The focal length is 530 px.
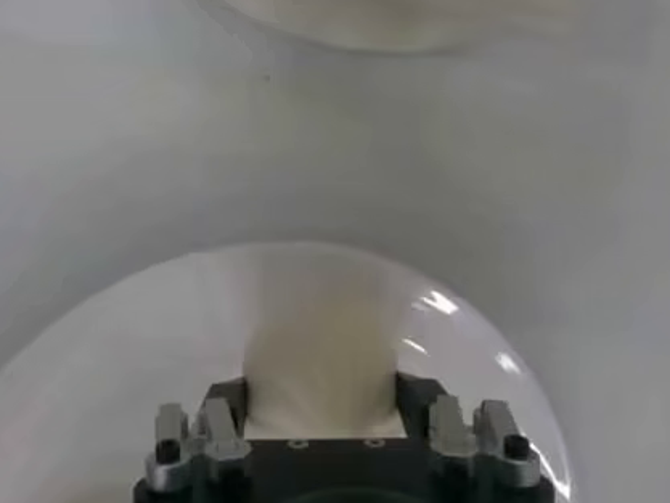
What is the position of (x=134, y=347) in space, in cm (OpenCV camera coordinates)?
(-8.8, 4.2, 22.6)

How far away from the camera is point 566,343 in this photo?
302 mm

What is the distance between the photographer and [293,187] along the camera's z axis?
0.261 meters

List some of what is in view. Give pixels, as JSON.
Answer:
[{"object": "small creamy-white round baozi", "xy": [318, 368]}]

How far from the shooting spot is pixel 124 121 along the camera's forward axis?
0.787 ft

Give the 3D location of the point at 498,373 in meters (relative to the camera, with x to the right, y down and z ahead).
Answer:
(0.079, 0.059, 0.261)

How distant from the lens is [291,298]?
248 millimetres

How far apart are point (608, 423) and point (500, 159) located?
0.532 ft

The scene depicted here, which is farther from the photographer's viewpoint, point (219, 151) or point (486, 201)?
point (486, 201)

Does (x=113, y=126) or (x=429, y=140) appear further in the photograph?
(x=429, y=140)

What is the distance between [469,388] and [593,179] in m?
0.140

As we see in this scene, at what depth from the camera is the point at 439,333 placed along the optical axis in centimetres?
25.7

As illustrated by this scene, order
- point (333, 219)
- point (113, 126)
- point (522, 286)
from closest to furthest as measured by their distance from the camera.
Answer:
1. point (113, 126)
2. point (333, 219)
3. point (522, 286)

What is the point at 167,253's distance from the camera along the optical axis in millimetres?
245

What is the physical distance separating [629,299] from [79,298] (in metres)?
0.295

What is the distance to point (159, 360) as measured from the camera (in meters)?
0.233

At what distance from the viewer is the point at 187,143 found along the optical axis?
0.248m

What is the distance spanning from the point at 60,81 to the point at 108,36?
0.099 ft
